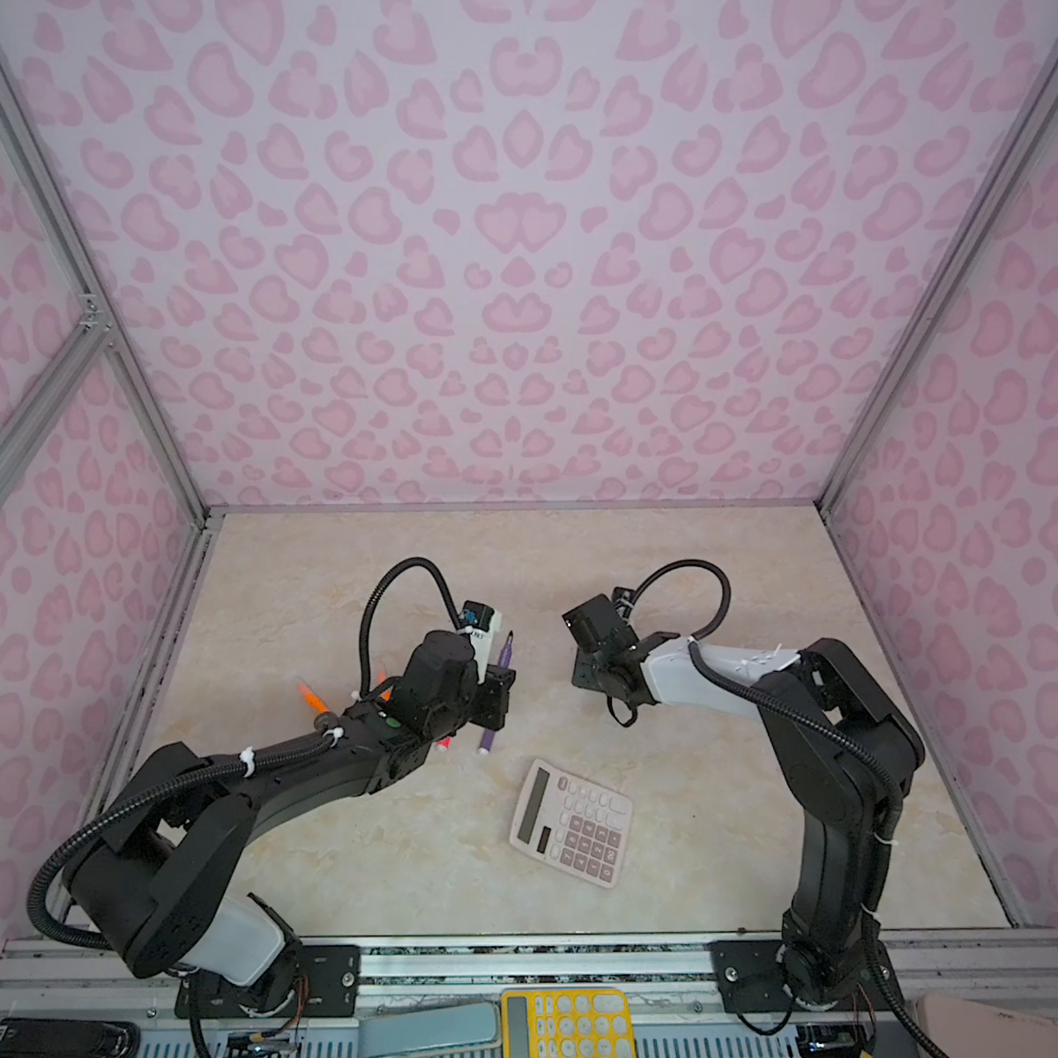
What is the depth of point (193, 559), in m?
1.20
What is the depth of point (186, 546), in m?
1.24
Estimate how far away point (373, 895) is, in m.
0.81
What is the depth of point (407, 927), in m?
0.79
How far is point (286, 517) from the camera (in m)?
1.23
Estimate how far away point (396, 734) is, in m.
0.65
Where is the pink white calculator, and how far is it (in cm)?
(577, 824), 84.4 cm
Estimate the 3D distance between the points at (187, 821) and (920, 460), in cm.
111.7
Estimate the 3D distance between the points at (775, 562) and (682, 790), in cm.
46.8
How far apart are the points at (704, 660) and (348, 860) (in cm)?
51.6
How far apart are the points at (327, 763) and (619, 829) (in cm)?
45.8
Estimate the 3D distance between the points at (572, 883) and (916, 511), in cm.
77.8
